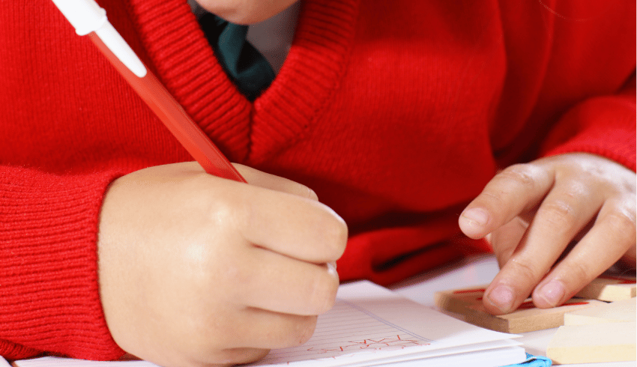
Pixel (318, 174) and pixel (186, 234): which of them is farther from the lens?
pixel (318, 174)
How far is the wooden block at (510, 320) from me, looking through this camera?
26.4 cm
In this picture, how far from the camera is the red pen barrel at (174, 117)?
23.4 cm
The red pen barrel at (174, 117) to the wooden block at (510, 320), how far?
12.8 cm
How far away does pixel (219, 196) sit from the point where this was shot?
22.5 cm
